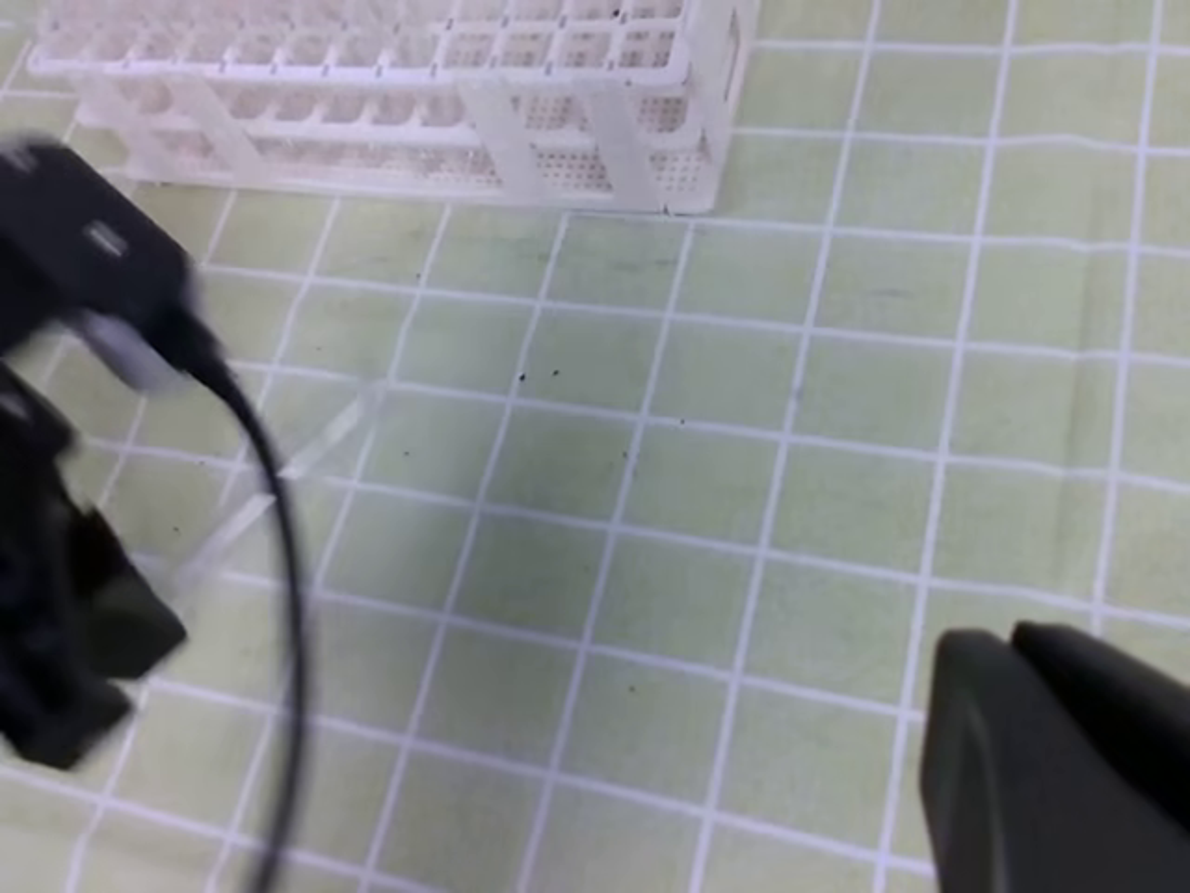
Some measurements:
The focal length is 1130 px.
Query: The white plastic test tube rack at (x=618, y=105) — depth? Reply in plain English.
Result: The white plastic test tube rack at (x=618, y=105) lies at roughly 14.0 inches from the camera.
